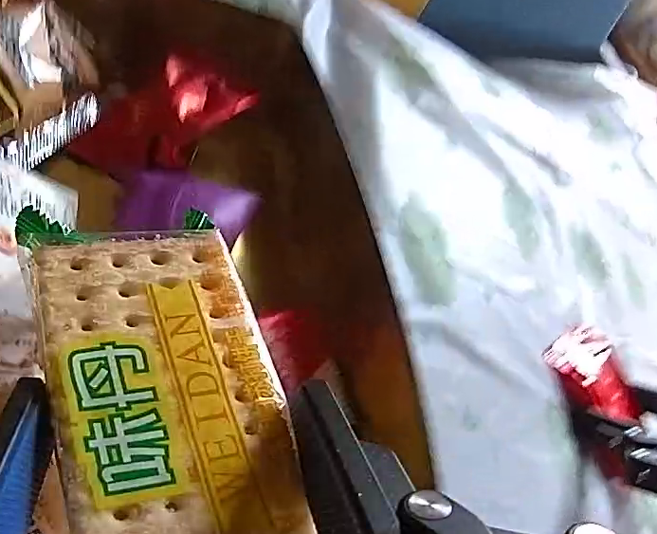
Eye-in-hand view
The green-edged cracker packet located at (166, 409) vs the surface at (435, 90): is the first one farther from the camera? Return a boolean. False
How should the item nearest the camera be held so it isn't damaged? Gently, as it could crumble.
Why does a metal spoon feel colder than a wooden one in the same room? Metal conducts heat away from your hand faster.
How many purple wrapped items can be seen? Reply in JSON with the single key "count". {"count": 1}
distance from camera to the surface at (570, 246), in centimetres? Just the number. 43.9
depth from camera for the surface at (517, 228)
Measure in centimetres. Just the number. 39.7
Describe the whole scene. A clear packet of crackers labelled "WEIDAN" is close to the camera, near dark gripper parts. Behind it, shiny wrapped items in red, purple and other colours lie on a dark brown surface. To the right is a white cloth with pale green patches, with a shiny red item near another dark gripper part.
In this picture, how far from the camera is the surface at (482, 425), in centimetres? Just the number. 27.3
